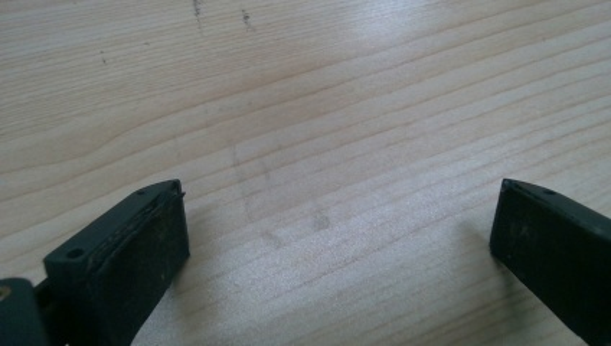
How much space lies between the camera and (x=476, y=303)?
3.49 inches

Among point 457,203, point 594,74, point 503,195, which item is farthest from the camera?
point 594,74

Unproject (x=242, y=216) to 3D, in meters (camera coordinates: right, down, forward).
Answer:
(-0.020, 0.014, 0.102)

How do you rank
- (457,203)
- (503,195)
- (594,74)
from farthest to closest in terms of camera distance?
1. (594,74)
2. (457,203)
3. (503,195)

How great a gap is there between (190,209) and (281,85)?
0.195 ft

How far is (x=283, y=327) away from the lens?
87 mm

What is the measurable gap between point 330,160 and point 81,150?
9.1 centimetres

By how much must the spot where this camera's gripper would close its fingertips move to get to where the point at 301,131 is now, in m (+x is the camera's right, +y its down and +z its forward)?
(-0.011, -0.023, 0.002)

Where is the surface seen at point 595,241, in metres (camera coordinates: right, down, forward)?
(0.054, 0.013, 0.058)

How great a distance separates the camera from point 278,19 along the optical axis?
143 millimetres

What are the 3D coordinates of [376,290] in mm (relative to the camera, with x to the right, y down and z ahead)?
(21, 34, 91)

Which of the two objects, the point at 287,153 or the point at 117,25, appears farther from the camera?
the point at 117,25

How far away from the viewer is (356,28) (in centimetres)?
13.9

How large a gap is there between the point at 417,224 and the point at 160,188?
0.076 m

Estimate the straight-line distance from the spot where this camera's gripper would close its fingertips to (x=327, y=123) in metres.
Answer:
0.026

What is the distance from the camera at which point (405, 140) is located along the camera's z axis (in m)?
0.113

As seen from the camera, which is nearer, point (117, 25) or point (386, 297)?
point (386, 297)

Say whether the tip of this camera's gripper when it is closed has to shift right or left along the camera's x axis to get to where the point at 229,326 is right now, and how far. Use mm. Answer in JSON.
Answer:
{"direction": "left", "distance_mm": 31}

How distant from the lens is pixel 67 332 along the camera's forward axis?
0.184 feet

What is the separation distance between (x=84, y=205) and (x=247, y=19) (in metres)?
0.102

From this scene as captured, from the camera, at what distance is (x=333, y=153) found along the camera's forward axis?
111mm

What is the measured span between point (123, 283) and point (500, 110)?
0.132m

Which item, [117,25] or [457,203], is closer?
[457,203]

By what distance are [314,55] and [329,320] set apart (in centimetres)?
10.2

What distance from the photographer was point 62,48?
5.43 inches

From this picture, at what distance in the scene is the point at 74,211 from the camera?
10.4 cm

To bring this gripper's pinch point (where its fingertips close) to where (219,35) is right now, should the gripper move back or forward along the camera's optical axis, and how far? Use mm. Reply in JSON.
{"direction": "forward", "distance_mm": 26}
